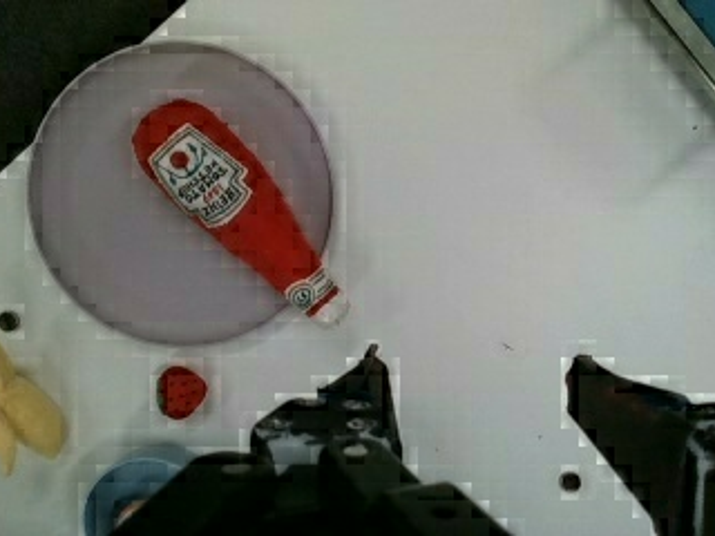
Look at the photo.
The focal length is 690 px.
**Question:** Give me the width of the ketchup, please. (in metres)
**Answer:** 0.061 meters

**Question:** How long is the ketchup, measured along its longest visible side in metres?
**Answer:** 0.217 meters

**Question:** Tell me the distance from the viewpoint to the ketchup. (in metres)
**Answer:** 0.529 meters

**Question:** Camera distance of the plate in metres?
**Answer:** 0.562 meters

